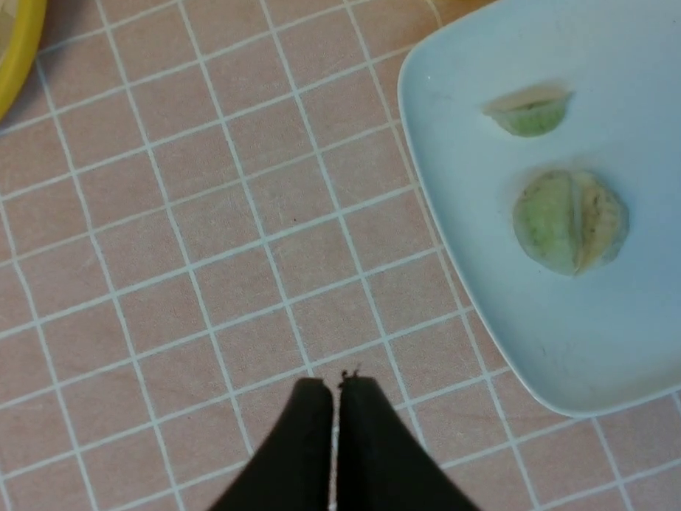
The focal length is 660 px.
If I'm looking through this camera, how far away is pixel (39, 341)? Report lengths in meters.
0.390
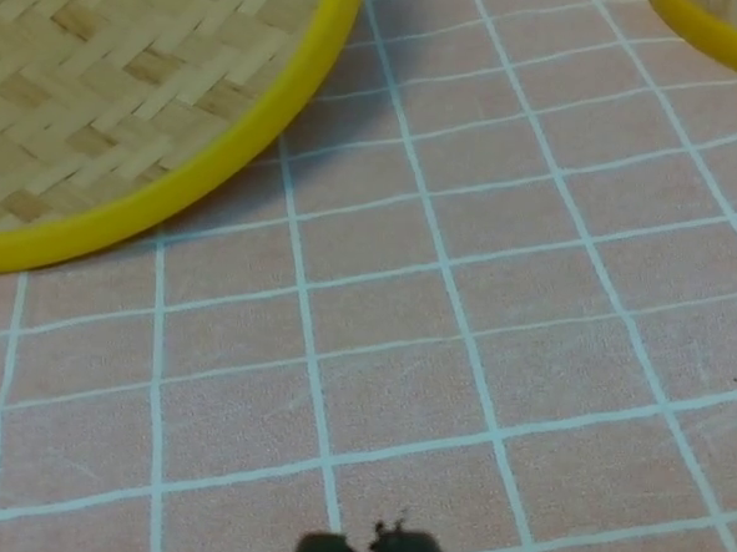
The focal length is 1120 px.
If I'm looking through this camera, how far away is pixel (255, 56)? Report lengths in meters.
0.423
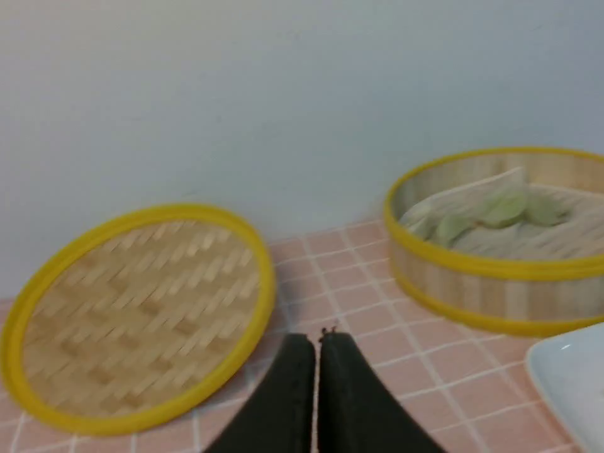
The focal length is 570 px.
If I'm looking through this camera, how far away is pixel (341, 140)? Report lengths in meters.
0.641
